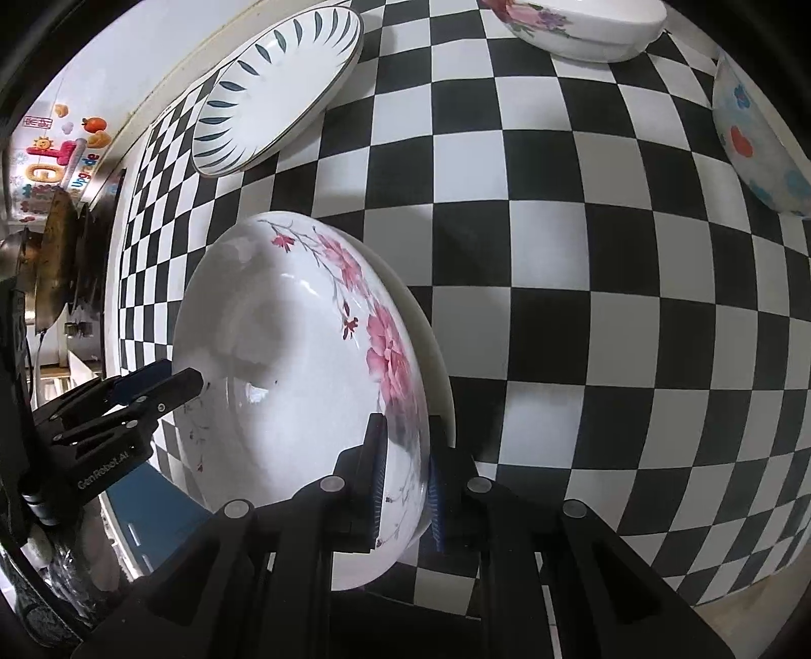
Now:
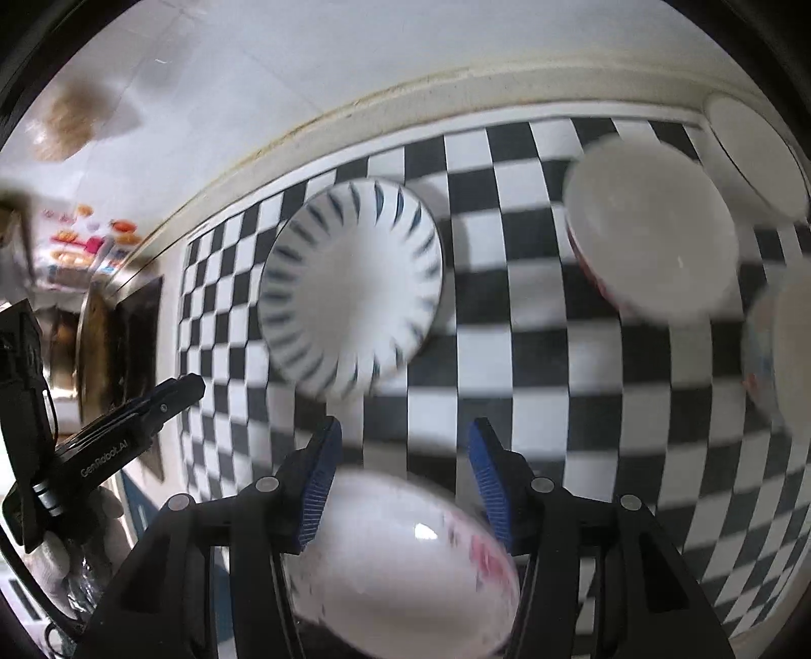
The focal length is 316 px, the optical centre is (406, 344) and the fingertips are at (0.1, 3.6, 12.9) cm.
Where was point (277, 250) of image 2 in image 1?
[224, 83]
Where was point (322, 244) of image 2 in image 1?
[264, 69]
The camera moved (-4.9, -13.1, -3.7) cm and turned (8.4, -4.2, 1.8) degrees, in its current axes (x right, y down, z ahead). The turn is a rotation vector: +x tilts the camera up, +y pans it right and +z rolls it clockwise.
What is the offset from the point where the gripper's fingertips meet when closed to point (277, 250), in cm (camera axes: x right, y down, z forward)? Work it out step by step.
Same point in image 1: (224, 83)
Lens distortion: too large to triangulate
Depth by eye ≈ 27.8 cm
Right of the camera ≈ -12.5 cm
Down from the camera ≈ -9.1 cm
Offset = (right, down, depth) − fingertips = (-12.5, -9.1, 27.8) − (0.1, 3.6, 12.9) = (-12.6, -12.7, 14.9) cm
Would closing now pinch that exact spot? no
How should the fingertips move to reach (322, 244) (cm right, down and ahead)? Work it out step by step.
Same point in image 1: (264, 69)
Lens distortion: too large to triangulate
Depth by eye ≈ 27.8 cm
Right of the camera ≈ -7.9 cm
Down from the camera ≈ -9.4 cm
Offset = (right, down, depth) − fingertips = (-7.9, -9.4, 27.8) − (0.1, 3.6, 12.9) = (-8.0, -13.0, 14.9) cm
Would closing now pinch that exact spot? no
